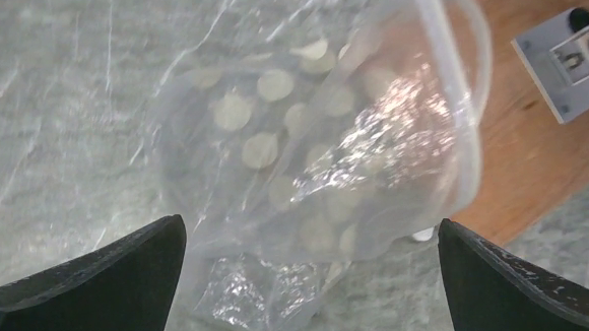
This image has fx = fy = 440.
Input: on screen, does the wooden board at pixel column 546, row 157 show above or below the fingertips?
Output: Above.
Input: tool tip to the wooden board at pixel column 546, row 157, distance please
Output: Approximately 0.346 m.
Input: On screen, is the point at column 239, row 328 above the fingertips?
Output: No.
